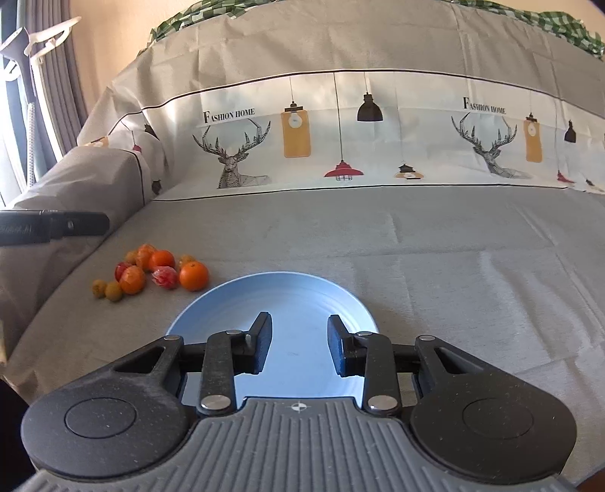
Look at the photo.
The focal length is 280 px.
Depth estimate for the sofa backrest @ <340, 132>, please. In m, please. 0.580 metres
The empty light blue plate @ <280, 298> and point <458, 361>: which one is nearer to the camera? Point <458, 361>
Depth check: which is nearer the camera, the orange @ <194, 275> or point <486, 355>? Point <486, 355>
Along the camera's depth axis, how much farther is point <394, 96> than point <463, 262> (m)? 0.212 metres
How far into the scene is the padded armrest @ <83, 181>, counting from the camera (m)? 0.383 metres
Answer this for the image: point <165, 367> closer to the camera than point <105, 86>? Yes
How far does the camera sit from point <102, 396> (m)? 0.050 metres
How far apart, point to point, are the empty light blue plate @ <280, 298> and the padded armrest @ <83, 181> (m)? 0.405 metres
